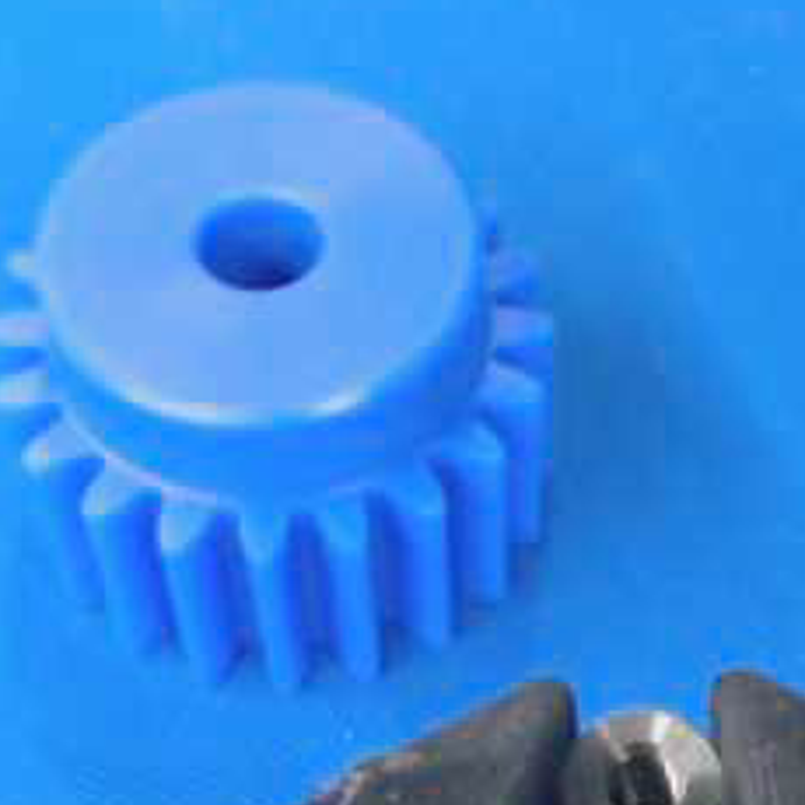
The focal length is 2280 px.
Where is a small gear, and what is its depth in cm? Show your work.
Position in the image: (281, 362)
Edge pixels: (28, 486), (533, 280)
Size in the image = sqrt((533 - 28)**2 + (486 - 280)**2) = 545 px
Real size ~ 6.2 cm
Distance = focal length * real size / size in the image = 2280 * 6.2 / 545 = 25.9 cm
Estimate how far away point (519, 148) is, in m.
0.316
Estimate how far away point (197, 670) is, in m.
0.267
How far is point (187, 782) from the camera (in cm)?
26.2
